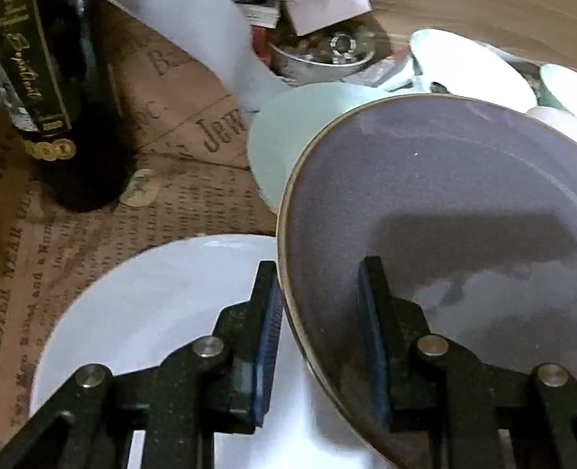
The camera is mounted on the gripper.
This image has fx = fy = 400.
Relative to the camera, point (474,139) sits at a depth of 175 millimeters.
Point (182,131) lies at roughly 249 millimeters from the camera.
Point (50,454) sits 57 millimeters from the camera.
